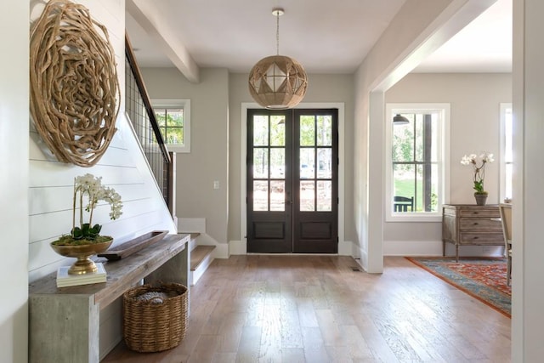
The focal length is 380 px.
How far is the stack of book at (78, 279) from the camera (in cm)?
171.6
